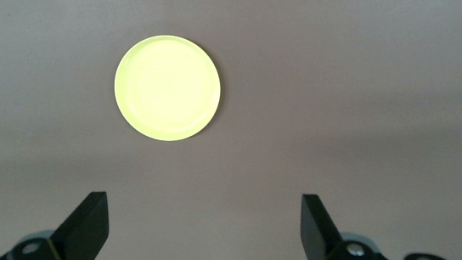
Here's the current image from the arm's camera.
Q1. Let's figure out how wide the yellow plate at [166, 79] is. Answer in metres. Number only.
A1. 0.183

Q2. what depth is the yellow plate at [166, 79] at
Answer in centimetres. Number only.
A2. 57.2

